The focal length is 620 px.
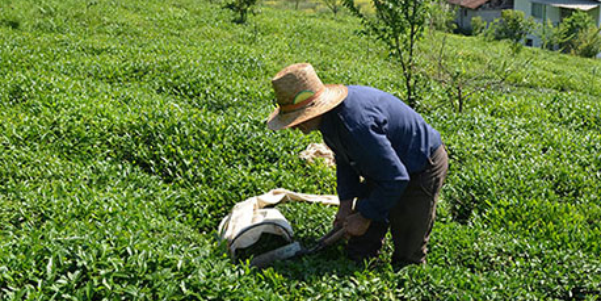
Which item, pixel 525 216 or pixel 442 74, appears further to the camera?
pixel 442 74

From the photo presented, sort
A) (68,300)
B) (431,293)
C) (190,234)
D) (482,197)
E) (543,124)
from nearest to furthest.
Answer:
1. (68,300)
2. (431,293)
3. (190,234)
4. (482,197)
5. (543,124)

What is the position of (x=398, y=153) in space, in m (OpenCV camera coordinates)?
(0.70, 0.02, 4.42)

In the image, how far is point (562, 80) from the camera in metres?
16.2

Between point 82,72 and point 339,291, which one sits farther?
point 82,72

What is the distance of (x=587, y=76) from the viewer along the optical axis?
17.6m

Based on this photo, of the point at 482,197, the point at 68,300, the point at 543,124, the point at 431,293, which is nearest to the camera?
the point at 68,300

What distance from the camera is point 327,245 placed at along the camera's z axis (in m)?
4.96

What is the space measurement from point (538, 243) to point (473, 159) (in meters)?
2.24

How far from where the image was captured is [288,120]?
4.26 m

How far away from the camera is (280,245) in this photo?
5.16 meters

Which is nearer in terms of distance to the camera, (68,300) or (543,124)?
(68,300)

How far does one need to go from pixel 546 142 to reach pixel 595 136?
1.04 metres

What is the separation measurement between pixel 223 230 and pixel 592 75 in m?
16.4

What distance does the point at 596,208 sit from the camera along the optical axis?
6216 millimetres

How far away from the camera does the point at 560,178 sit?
7032 mm

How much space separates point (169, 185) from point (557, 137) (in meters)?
5.35

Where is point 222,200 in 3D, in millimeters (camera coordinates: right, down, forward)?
(-759, 486, 6081)

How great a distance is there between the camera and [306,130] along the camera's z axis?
423 centimetres

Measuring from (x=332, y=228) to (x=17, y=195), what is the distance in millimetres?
2764

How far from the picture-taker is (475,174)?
23.0ft

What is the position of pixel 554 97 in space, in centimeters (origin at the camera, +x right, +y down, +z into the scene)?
(475, -98, 1141)

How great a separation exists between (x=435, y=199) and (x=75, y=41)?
1089 cm
